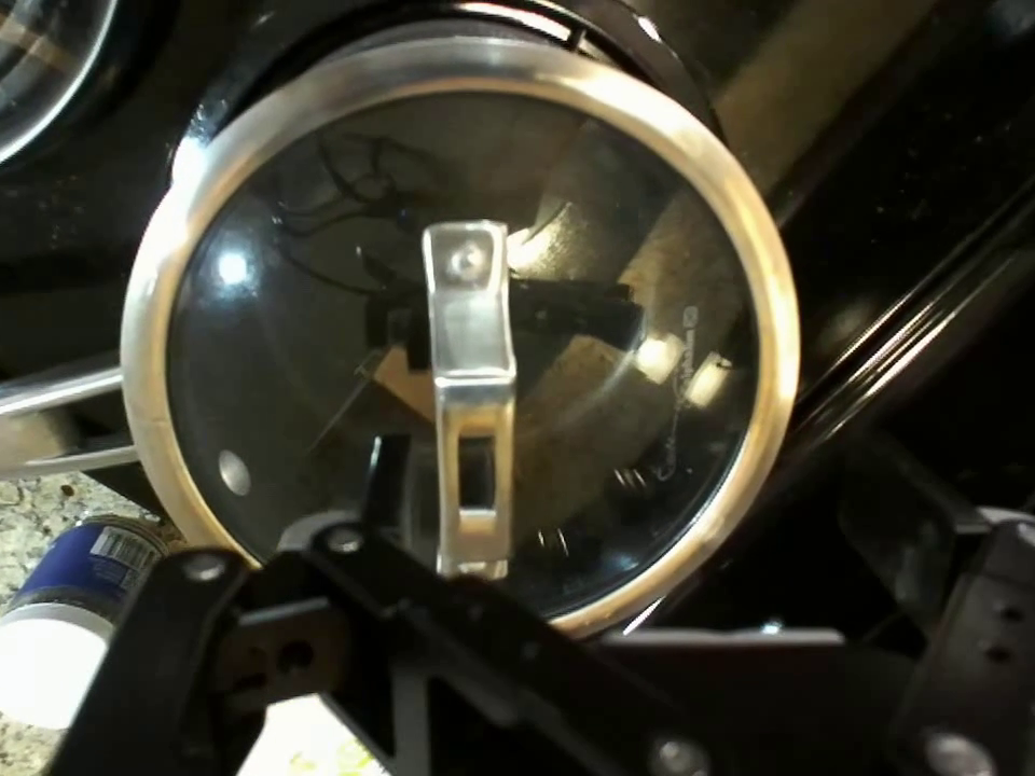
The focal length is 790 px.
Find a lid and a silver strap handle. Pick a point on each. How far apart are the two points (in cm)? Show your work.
Lid: pixel (461, 130), depth ≈ 19.2 cm
Silver strap handle: pixel (461, 244), depth ≈ 18.9 cm
Gap across the image ≈ 2.8 cm
Depth gap = 19.2 − 18.9 = 0.3 cm
Distance = √(gap across the image² + depth gap²) = √(2.8² + 0.3²) = 2.8 cm
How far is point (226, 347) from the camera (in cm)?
21.3
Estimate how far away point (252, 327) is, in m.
0.21
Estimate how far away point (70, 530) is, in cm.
41.8
